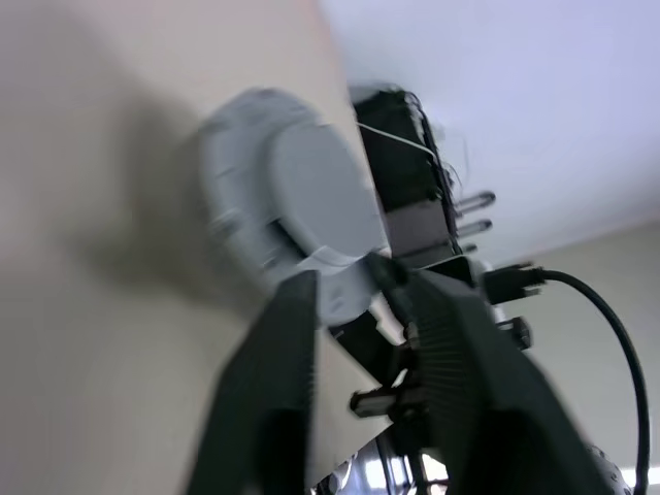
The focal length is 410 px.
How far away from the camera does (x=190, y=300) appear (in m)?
0.165

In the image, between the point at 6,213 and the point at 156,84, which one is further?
the point at 156,84

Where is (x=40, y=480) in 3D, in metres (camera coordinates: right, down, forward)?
(-0.077, 0.062, 0.107)

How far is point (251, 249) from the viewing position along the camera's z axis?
0.130m

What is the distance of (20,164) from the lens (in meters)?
0.120

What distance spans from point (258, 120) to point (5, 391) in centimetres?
11.5

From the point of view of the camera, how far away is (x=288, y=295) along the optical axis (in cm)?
7.7

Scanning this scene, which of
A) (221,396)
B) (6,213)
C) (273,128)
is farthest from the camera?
(273,128)

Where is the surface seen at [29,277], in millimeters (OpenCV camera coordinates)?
(-86, 8, 115)

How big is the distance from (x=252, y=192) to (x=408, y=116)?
0.858 m

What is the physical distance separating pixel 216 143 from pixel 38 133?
5.5cm

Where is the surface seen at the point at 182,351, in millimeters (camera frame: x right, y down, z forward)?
(-57, 40, 157)

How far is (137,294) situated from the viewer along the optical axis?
14.6 centimetres

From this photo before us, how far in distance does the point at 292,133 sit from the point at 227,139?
2.4cm

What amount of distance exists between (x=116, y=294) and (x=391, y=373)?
5.71 inches

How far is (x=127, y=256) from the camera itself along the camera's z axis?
14.6 cm

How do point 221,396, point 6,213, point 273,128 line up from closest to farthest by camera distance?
1. point 221,396
2. point 6,213
3. point 273,128

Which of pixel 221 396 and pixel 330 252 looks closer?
pixel 221 396

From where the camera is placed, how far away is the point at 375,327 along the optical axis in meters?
0.224

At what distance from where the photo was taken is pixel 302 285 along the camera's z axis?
0.266 ft

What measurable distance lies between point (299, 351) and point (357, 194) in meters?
0.114

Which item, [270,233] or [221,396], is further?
[270,233]

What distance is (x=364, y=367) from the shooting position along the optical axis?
21.4 cm
